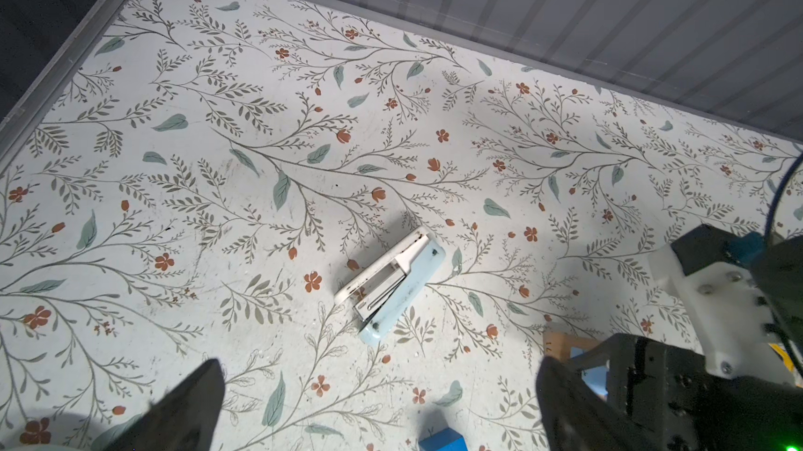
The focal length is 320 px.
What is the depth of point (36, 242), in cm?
26.4
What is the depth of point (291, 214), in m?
0.308
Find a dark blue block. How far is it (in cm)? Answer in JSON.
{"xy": [443, 448], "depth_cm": 23.2}
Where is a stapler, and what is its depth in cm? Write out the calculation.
Pixel: (390, 282)
Opposite edges: (360, 316), (440, 246)
Apparent size = sqrt((440 - 360)**2 + (316 - 246)**2) = 106 px
Physical size ~ 9.2 cm
Depth = focal length * physical size / apparent size = 320 * 9.2 / 106 = 27.8 cm
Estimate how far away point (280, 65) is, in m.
0.373
